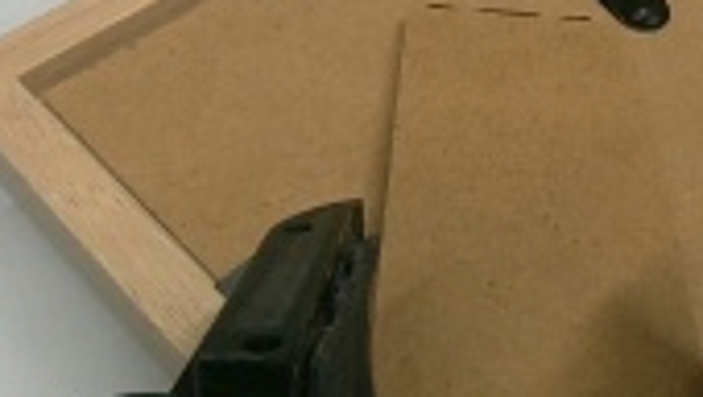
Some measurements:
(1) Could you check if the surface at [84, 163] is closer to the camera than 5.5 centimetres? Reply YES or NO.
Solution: NO
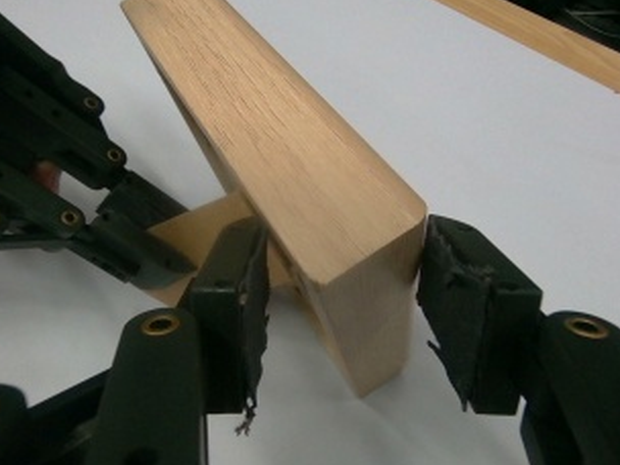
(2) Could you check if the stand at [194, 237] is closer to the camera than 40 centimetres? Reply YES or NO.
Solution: YES
